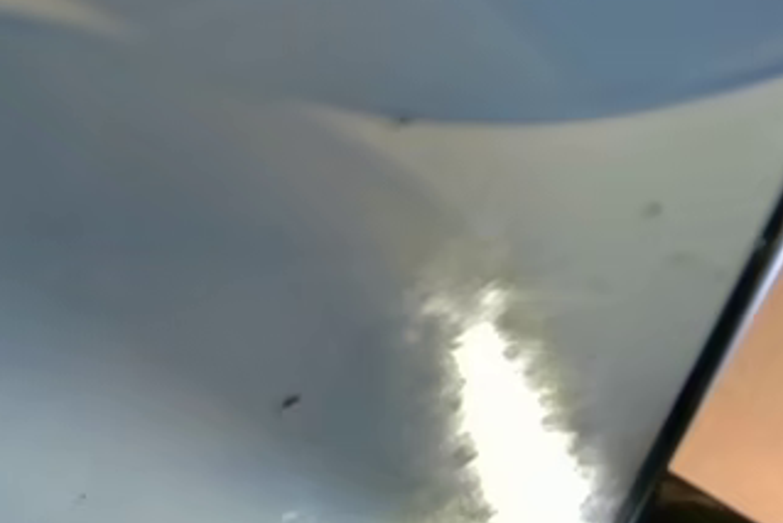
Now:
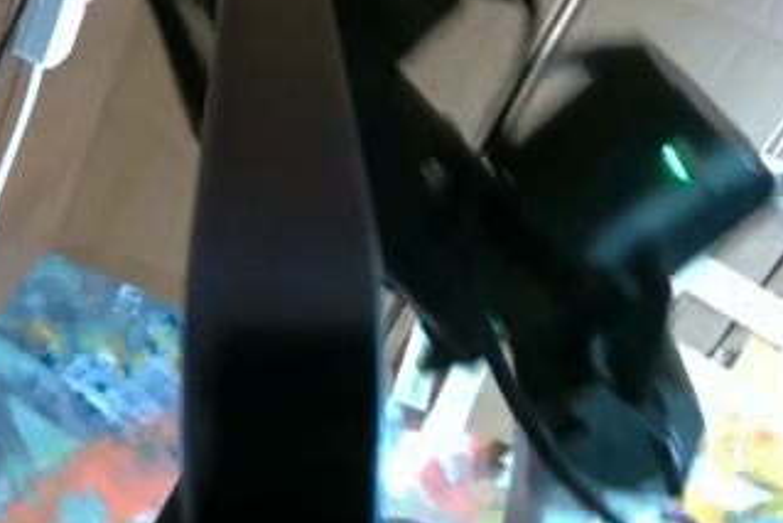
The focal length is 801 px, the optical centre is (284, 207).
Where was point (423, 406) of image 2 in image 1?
hidden
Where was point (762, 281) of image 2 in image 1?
out of view
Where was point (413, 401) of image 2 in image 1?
hidden
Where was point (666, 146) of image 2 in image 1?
moved
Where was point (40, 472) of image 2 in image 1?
hidden
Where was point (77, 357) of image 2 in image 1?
hidden
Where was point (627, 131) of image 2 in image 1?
moved
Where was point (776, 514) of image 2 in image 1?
out of view
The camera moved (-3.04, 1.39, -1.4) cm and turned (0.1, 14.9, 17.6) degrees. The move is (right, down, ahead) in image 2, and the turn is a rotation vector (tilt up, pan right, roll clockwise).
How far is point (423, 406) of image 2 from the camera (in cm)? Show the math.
Match in image 1: hidden, so can't triangulate
Estimated depth ≈ 110.4 cm
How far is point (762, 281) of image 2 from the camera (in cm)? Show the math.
Match in image 1: out of view, so can't triangulate
Estimated depth ≈ 102.0 cm
